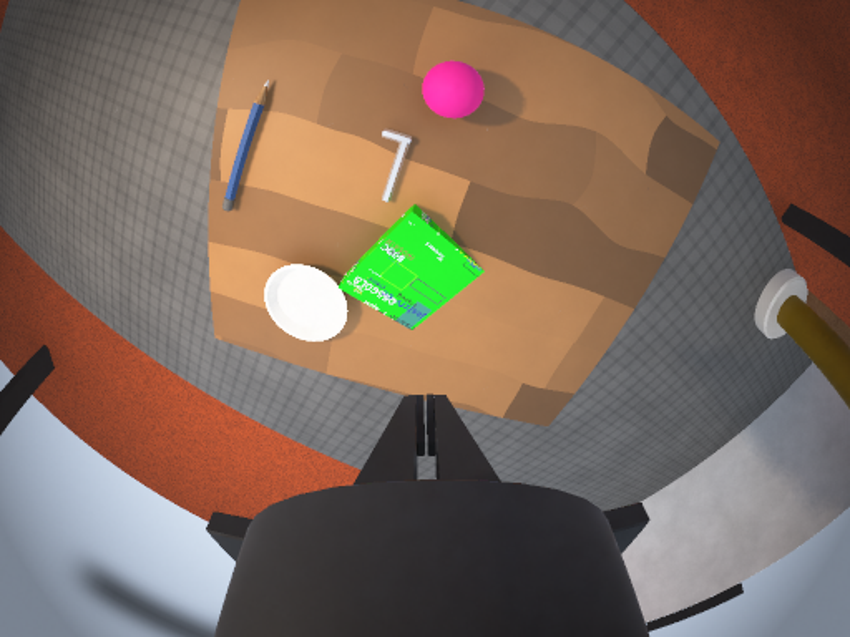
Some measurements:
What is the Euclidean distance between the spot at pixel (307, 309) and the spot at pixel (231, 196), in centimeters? 13
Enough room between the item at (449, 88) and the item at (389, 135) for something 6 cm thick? no
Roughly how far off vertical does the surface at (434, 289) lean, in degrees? 74
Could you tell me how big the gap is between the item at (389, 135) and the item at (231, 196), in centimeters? 10
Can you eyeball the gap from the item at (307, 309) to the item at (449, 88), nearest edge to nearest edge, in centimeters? 15
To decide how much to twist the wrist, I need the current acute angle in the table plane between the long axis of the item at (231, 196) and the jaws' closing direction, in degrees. 61
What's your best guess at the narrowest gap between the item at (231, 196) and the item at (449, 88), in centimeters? 12
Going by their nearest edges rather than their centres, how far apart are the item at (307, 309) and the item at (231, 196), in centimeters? 7
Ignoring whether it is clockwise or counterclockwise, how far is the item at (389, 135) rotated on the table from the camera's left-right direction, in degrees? 71
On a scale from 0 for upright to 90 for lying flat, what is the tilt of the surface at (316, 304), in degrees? 90
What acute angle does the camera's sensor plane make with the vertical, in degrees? 56
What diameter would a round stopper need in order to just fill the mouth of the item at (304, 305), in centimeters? 7
